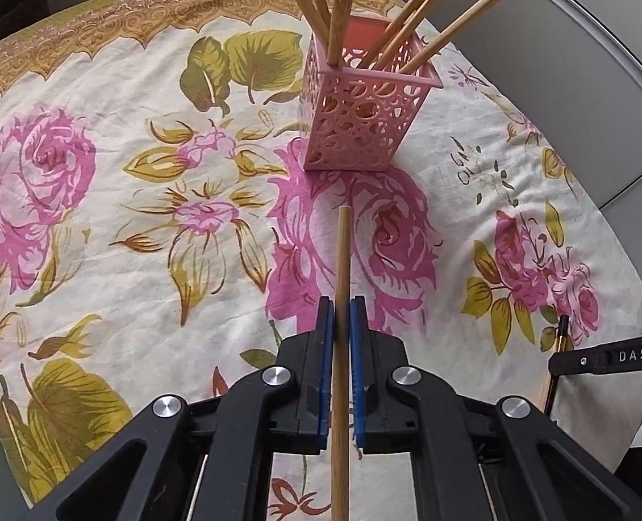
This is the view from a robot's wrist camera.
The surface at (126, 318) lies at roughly 7.7 inches from the camera.
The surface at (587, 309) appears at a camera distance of 10.0 inches.
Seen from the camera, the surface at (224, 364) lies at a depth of 7.8 inches.
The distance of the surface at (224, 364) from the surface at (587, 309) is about 12.1 inches.
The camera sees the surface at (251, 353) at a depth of 8.0 inches.
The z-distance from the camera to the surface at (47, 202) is 8.2 inches.
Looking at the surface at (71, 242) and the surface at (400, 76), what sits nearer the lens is the surface at (400, 76).
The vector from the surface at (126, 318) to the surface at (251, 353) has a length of 3.3 inches.
